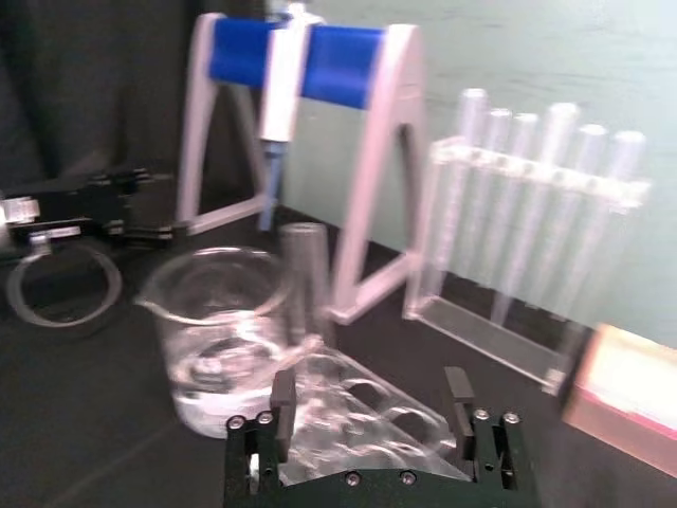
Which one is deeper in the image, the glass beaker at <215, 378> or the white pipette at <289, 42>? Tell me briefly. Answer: The white pipette is further.
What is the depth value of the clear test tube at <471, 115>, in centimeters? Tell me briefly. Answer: Its depth is about 34.5 centimetres.
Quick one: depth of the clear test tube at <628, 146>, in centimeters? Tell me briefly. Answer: 28.2 centimetres, roughly.
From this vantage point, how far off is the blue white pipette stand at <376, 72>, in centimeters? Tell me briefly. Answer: 36.0 centimetres or so.
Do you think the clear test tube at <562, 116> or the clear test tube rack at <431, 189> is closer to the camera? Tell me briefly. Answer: It looks like the clear test tube is nearer.
